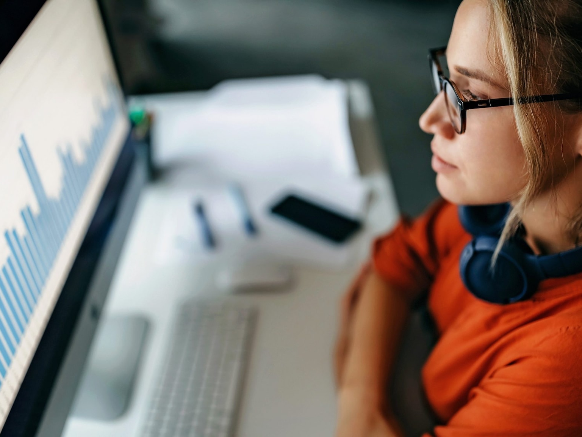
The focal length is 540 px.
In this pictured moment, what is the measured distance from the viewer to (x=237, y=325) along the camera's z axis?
35.4 inches

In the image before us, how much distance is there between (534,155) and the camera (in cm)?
59

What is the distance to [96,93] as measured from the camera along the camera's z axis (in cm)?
84

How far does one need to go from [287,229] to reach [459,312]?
15.5 inches

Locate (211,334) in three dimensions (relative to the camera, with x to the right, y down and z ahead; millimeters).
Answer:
(-130, 190, 885)

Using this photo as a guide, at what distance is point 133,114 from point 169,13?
250 cm

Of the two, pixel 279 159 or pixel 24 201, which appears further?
pixel 279 159

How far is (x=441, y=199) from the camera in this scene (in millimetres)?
949

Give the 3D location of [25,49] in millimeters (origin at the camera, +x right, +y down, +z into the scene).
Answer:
(-300, -191, 608)

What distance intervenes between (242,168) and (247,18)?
2494 mm

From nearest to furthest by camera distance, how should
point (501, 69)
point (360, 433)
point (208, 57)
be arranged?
point (501, 69) → point (360, 433) → point (208, 57)

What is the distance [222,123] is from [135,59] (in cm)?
77

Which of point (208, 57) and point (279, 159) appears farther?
point (208, 57)

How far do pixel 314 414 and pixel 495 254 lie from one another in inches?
13.7

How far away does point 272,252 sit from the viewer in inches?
41.2

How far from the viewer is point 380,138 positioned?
98.8 inches

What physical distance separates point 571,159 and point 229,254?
63 cm

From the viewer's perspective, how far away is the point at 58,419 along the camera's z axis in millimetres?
660

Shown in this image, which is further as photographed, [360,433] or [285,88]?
[285,88]

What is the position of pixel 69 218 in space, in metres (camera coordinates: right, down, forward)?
(-0.30, 0.00, 0.74)

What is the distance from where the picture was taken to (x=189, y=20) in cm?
340

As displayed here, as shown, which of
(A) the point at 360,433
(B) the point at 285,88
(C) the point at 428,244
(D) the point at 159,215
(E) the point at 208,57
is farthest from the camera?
(E) the point at 208,57

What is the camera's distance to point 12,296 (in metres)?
0.59
